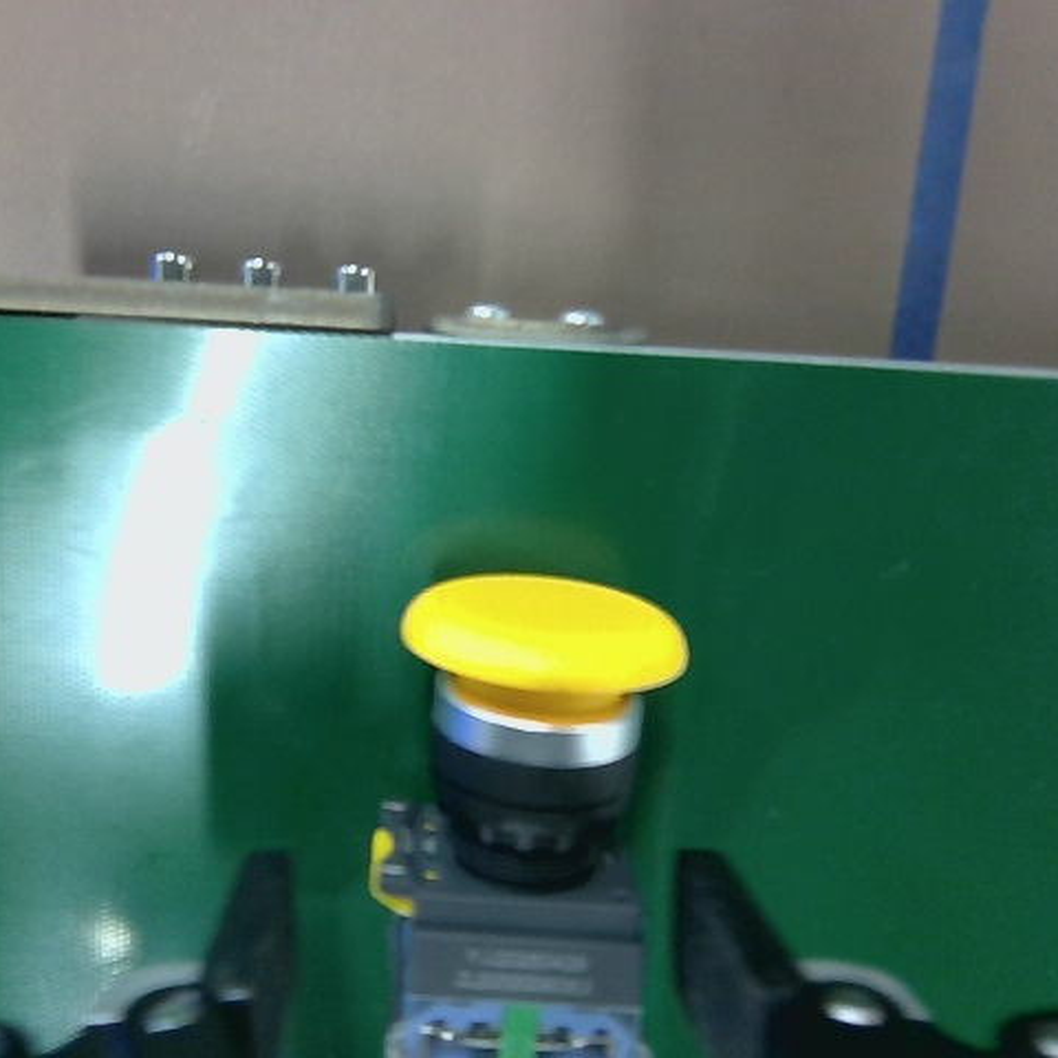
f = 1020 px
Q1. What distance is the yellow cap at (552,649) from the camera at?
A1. approximately 14.9 centimetres

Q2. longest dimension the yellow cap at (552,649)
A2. approximately 4.4 centimetres

